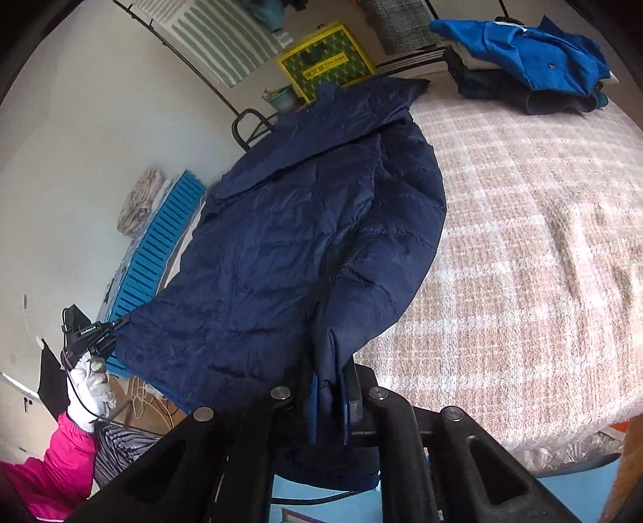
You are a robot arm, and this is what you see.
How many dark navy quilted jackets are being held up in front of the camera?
There is one dark navy quilted jacket.
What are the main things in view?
A navy quilted jacket, a bed with a pink checked cover, folded clothes, a yellow and green box, a small potted plant, a blue slatted panel, a gloved hand and black gripper parts.
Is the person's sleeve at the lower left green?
No, the sleeve is bright pink.
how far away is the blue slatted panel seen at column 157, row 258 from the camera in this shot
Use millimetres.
~1654 millimeters
